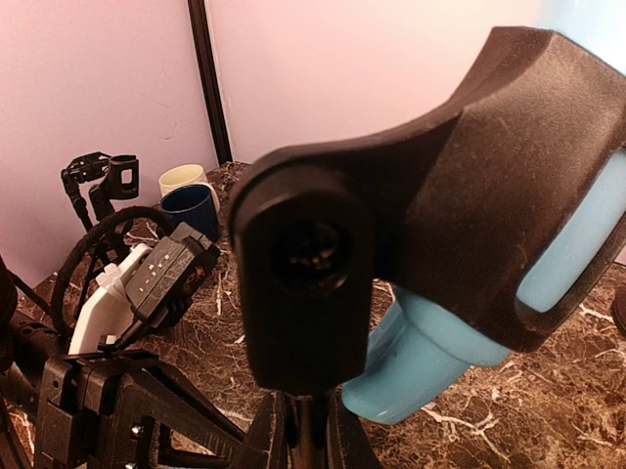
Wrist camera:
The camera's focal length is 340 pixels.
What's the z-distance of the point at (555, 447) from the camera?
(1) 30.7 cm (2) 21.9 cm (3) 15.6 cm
(2) 21.9 cm
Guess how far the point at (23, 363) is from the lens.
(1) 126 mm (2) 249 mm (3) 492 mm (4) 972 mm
(1) 126 mm
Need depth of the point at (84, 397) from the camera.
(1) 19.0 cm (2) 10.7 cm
(2) 10.7 cm
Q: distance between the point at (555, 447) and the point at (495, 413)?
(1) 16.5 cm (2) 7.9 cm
(2) 7.9 cm
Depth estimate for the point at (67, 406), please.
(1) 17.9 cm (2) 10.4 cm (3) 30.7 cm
(2) 10.4 cm
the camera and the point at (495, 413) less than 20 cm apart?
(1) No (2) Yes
(1) No
